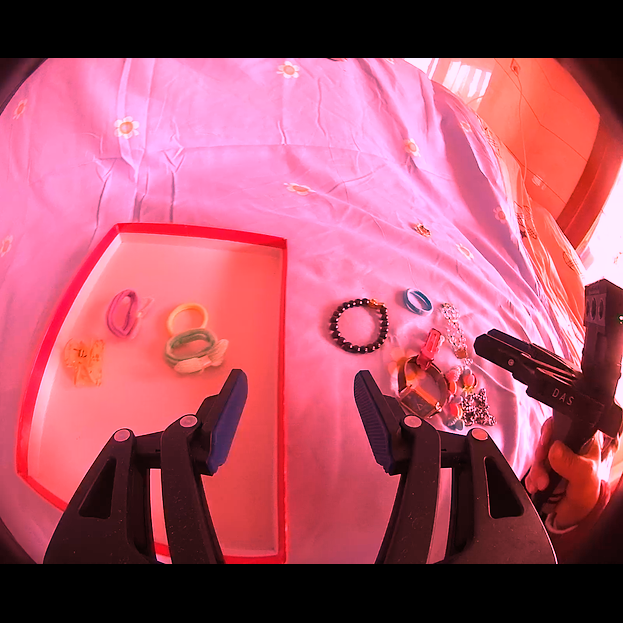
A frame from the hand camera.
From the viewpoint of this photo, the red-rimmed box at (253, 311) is 8 inches away.
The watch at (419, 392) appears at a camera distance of 7 inches.
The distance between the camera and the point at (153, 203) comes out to 11 inches.
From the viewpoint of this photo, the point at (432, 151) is 18 inches away.
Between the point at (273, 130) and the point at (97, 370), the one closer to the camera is the point at (97, 370).
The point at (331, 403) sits 7 inches from the camera.
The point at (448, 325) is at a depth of 10 inches.
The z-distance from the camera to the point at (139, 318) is 7 inches.
